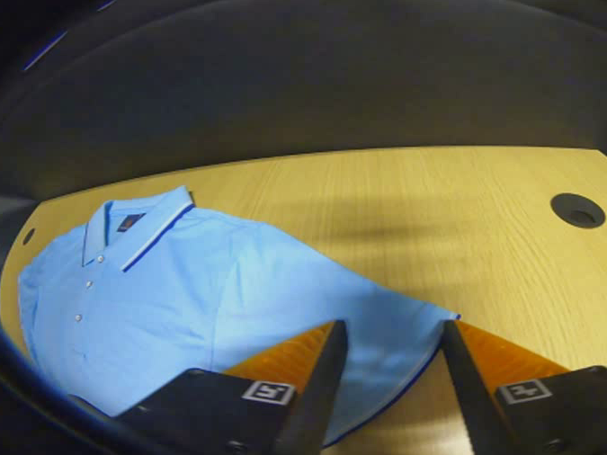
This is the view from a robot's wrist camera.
(1) Checking: how far is the surface at (574, 23) from the surface at (593, 327)?
Solution: 335 millimetres
(2) I'd like the distance from the camera to the surface at (593, 327).
Solution: 105 millimetres
(3) What is the Euclidean distance between the surface at (366, 375) and the surface at (211, 79)?
Solution: 315 millimetres
(4) What's the distance to the surface at (343, 316) from the camera position?
Solution: 176 millimetres
(5) I need to know if the surface at (211, 79) is closer than 110 millimetres to the camera. True or false?
Solution: false
(6) From the camera, how far is the surface at (574, 23)?
Solution: 116 millimetres
